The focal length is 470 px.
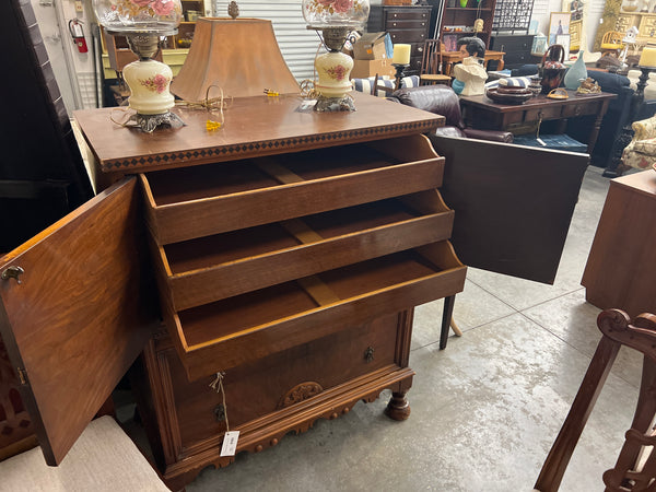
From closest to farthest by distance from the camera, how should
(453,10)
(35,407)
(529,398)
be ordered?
(35,407) → (529,398) → (453,10)

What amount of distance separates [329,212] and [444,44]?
20.4 feet

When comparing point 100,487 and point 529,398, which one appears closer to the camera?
point 100,487

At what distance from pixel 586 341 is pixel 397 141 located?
1521 millimetres

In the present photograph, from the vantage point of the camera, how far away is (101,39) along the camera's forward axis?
4.55 m

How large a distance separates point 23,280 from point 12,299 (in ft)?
0.10

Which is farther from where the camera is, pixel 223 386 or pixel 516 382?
pixel 516 382

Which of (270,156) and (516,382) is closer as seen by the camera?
(270,156)

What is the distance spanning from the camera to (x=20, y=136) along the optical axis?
44.6 inches

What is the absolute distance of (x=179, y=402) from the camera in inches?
50.9

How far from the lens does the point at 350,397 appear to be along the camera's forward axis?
5.14ft

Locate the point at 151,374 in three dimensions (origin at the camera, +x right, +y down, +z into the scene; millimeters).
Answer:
(-448, 326, 1201)

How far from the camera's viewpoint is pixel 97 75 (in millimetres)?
4777

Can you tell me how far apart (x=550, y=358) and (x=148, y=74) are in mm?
1962

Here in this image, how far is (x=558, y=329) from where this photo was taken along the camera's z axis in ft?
7.60

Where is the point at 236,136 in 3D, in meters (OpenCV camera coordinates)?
(-0.21, -0.25, 1.07)

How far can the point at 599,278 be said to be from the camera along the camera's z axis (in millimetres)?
2441

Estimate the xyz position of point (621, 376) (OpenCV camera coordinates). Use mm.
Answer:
(1258, 560, 2029)

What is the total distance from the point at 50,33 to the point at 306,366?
4594 millimetres

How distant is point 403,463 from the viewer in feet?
5.23

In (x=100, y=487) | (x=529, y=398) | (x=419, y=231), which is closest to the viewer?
(x=100, y=487)

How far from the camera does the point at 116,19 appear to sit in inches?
40.2

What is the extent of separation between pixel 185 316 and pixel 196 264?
130mm
